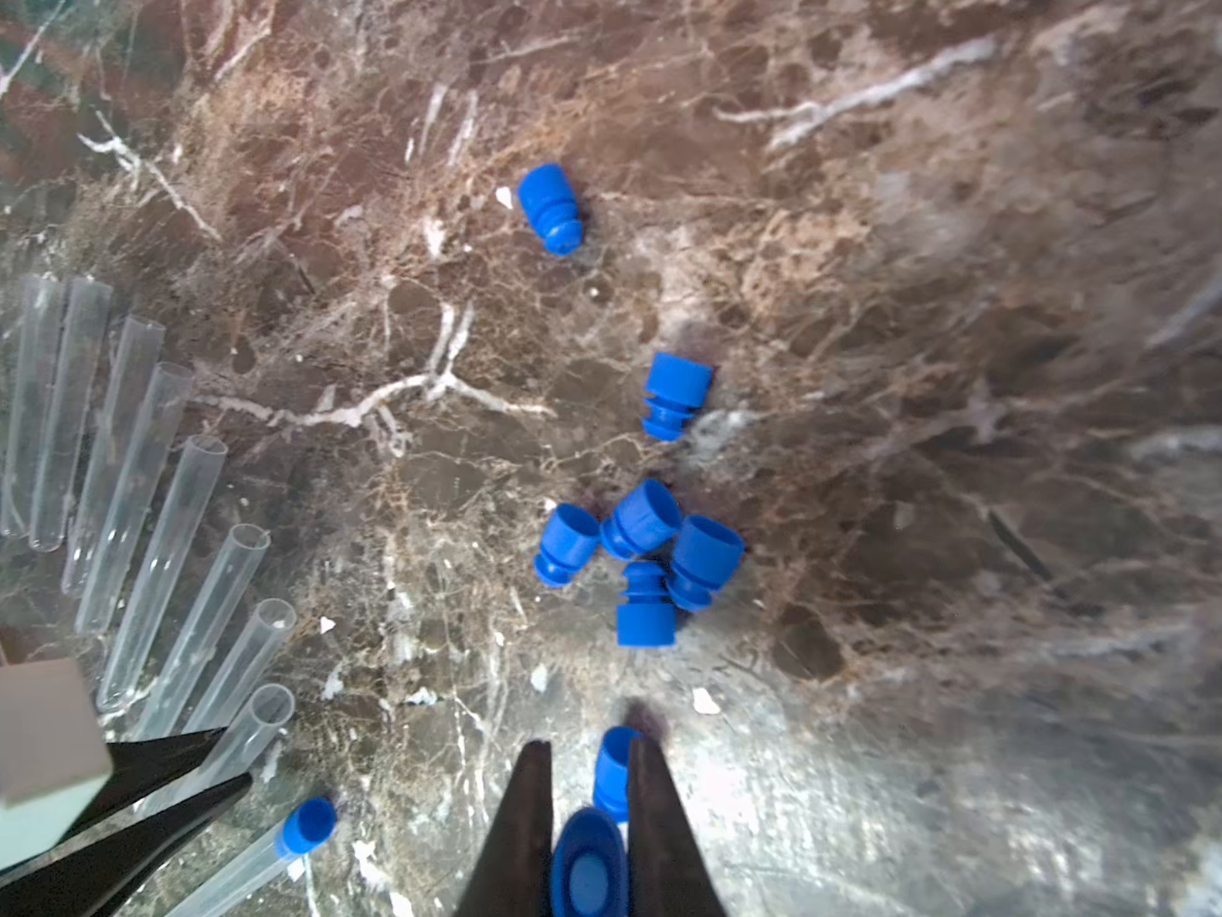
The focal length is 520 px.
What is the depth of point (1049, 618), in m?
0.109
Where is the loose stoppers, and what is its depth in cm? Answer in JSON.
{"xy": [640, 518], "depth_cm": 13.3}
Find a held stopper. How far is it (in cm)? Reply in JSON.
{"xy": [589, 871], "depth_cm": 7.1}
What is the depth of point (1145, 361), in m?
0.103
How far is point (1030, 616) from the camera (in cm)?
11.0
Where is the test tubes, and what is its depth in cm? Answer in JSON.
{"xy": [169, 553], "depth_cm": 25.4}
